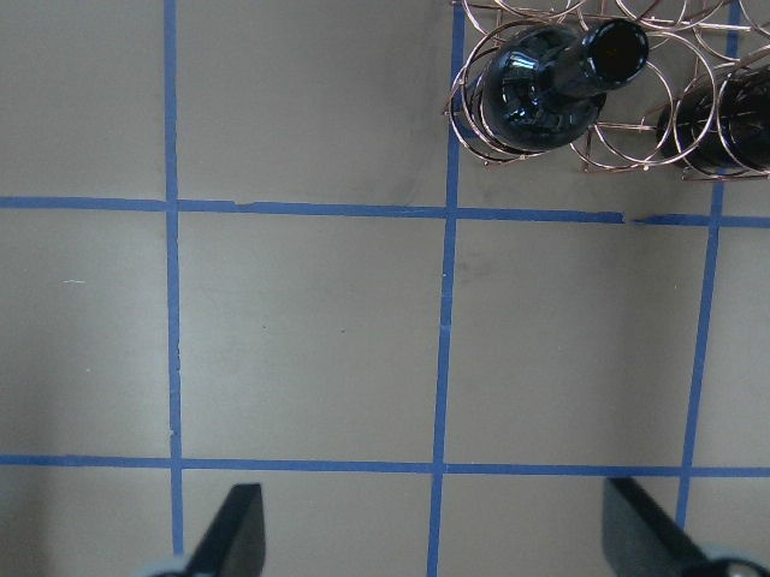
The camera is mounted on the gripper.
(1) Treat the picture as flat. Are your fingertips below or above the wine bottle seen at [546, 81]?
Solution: below
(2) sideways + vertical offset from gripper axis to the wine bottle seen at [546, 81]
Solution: right: 70 millimeters, up: 154 millimeters
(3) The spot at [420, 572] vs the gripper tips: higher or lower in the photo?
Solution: lower
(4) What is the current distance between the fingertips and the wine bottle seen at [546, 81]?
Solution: 221 millimeters
